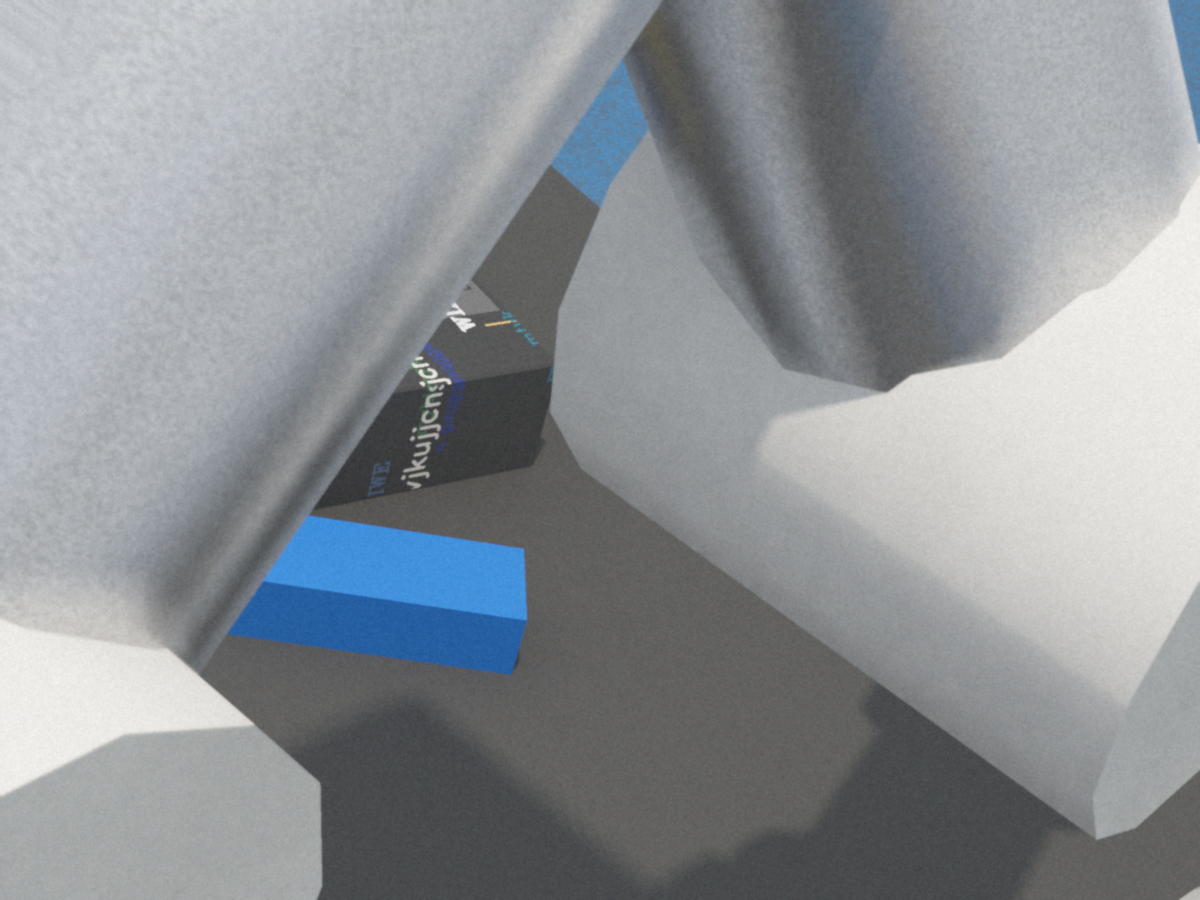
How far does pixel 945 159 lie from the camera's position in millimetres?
253

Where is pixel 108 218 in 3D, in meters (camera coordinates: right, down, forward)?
(-0.046, -0.022, 0.205)

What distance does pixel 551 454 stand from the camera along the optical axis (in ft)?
2.187

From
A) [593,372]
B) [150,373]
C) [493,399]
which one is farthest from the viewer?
[493,399]

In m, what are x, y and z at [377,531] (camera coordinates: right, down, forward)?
(-0.059, 0.022, 0.584)

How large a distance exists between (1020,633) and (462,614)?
1.017 ft

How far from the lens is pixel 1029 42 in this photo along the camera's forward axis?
248 millimetres

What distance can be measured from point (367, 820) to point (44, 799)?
330 millimetres

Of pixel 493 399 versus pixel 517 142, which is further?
pixel 493 399

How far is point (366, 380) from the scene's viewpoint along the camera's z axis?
0.229m

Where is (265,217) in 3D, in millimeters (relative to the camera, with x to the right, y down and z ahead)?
(-32, -22, 209)

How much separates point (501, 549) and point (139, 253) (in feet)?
1.268

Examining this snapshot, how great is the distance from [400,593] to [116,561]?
351mm

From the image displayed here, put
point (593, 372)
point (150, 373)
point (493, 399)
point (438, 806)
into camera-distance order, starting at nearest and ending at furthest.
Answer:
point (150, 373)
point (593, 372)
point (438, 806)
point (493, 399)

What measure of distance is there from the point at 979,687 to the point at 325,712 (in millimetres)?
297

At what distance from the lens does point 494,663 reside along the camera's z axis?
0.576 m

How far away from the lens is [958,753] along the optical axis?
0.596 metres

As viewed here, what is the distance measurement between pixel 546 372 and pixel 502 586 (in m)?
0.084

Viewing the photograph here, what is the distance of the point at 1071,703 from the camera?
0.269m

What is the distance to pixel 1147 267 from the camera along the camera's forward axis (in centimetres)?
26.9

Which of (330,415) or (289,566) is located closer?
(330,415)

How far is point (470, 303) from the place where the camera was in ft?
2.142

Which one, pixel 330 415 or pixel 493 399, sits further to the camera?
pixel 493 399
